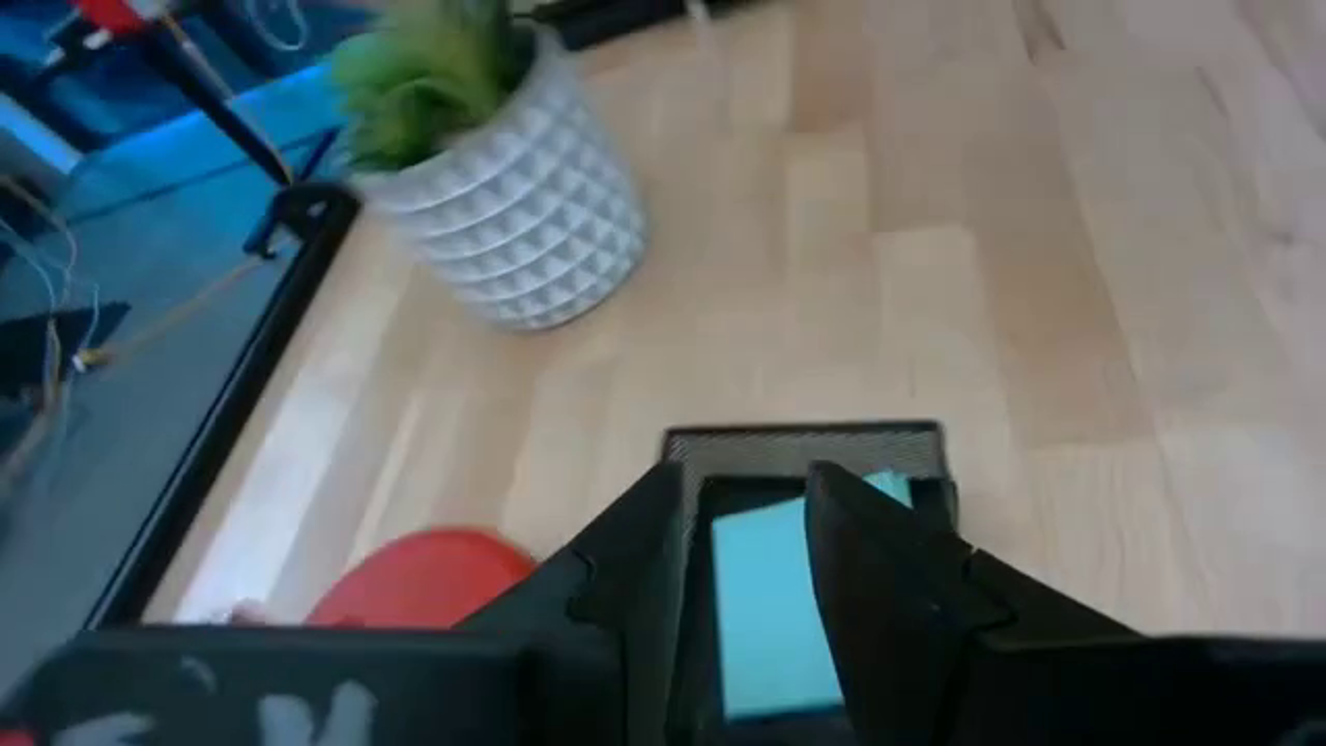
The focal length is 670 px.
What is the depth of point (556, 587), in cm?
6.5
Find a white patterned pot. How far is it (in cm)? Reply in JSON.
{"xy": [519, 214], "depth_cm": 33.3}
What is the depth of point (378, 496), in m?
0.372
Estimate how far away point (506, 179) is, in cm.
31.9
